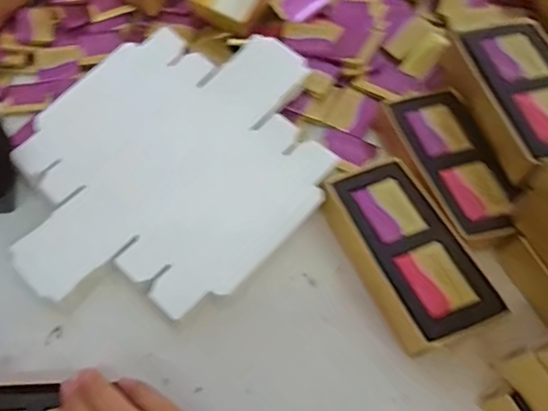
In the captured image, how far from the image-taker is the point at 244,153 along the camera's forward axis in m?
0.355

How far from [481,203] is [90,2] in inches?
13.79

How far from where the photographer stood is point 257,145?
0.358 m

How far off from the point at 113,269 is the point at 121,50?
0.173 m

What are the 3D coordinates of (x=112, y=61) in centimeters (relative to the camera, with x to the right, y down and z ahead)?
(-12.5, -11.2, 36.3)

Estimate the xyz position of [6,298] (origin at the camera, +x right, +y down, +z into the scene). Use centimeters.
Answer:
(-17.7, 6.3, 30.5)

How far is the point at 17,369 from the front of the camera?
0.287m

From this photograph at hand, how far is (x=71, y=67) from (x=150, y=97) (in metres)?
0.098

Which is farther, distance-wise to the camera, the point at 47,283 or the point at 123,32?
the point at 123,32

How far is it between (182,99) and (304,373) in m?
0.206

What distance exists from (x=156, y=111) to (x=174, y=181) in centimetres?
6.0

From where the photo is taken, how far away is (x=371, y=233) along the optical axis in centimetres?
33.0

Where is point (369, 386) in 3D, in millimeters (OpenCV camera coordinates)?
(52, 104, 312)

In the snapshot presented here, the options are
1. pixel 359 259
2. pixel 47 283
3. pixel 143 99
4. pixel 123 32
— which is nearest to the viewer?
pixel 47 283

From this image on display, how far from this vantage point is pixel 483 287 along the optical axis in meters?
0.321

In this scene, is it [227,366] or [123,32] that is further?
[123,32]

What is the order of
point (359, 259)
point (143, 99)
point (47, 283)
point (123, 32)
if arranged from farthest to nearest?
1. point (123, 32)
2. point (143, 99)
3. point (359, 259)
4. point (47, 283)

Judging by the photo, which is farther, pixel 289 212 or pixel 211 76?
pixel 211 76

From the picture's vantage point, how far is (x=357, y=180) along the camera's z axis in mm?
346

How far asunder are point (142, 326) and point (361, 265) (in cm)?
14.2

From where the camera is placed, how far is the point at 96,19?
0.419 metres

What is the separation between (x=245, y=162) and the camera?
352 millimetres

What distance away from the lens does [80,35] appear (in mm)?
413
